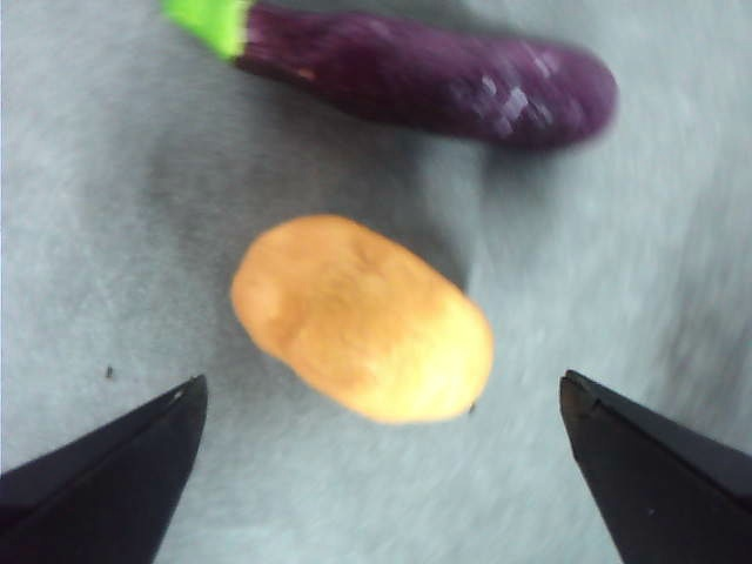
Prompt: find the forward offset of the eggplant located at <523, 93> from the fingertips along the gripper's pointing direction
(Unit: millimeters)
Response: Around 94 millimeters forward.

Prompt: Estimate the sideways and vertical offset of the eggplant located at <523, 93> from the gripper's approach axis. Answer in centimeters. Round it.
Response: You'd move 5 centimeters to the right and 7 centimeters up.

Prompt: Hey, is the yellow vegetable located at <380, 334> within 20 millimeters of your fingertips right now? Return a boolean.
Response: False

